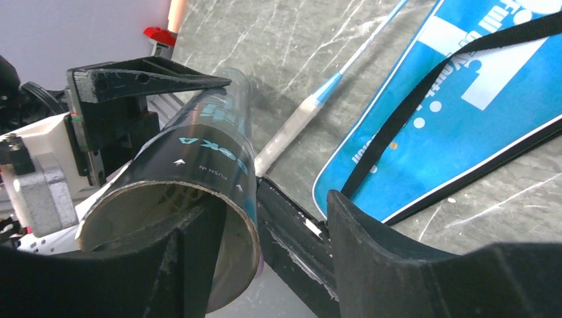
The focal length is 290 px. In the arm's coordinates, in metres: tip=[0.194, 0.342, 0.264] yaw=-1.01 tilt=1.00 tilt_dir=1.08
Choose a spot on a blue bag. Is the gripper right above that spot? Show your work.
Blue bag: pixel (436, 134)
Spot straight below the gripper: (407, 166)
Error right in the picture ~ 0.030 m
Error up in the picture ~ 0.037 m
Picture right, in the arm's axes = (cos(yaw), sin(yaw)) = (cos(-1.01), sin(-1.01)) = (0.532, -0.847)
Picture up, in the arm's axes = (-sin(yaw), cos(yaw)) = (0.847, 0.532)
Move = error right * picture right + error up * picture up = 0.030 * (0.532, -0.847) + 0.037 * (0.847, 0.532) = (0.047, -0.006) m
Target = tip + move = (0.194, 0.342) + (0.047, -0.006) = (0.241, 0.336) m
Length of the move = sqrt(0.047**2 + (-0.006)**2) = 0.047 m
Lined up (within 0.02 m)? 0.047 >= 0.02, so no
